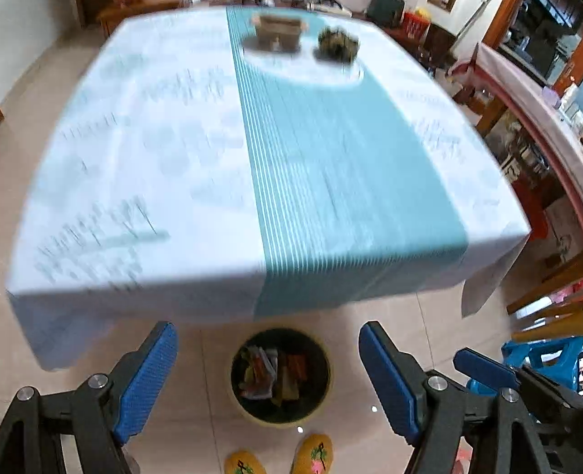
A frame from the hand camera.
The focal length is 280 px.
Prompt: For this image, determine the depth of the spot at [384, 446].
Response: It's roughly 27.0 inches from the lens.

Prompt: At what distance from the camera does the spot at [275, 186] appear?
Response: 9.7 inches, roughly.

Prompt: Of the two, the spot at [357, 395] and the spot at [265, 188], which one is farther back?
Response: The spot at [357, 395] is further away.

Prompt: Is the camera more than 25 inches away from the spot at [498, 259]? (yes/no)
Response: no

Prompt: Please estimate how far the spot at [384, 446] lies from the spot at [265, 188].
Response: My estimate is 35.7 inches.

